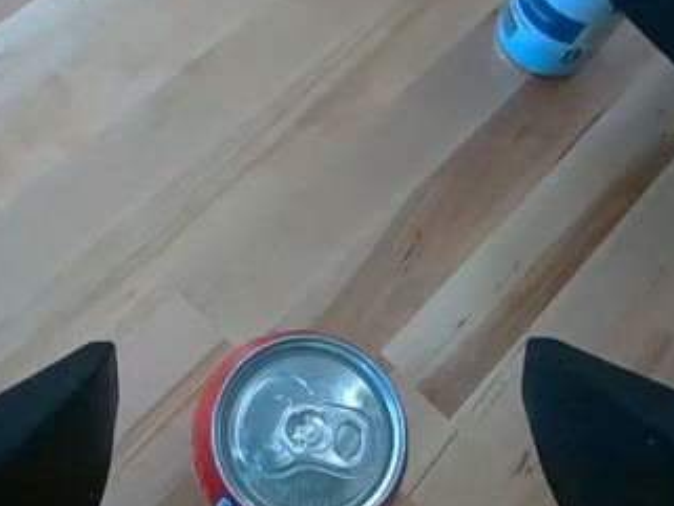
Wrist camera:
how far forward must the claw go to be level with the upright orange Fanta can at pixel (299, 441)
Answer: 0.062m in the pointing direction.
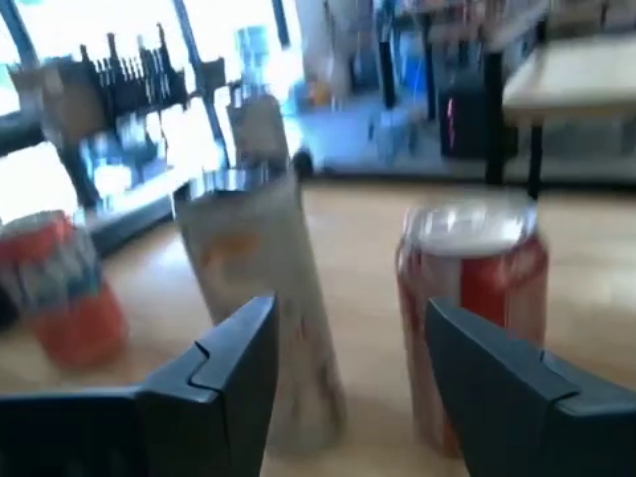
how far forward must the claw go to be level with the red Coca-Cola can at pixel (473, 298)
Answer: 0.052m in the pointing direction.
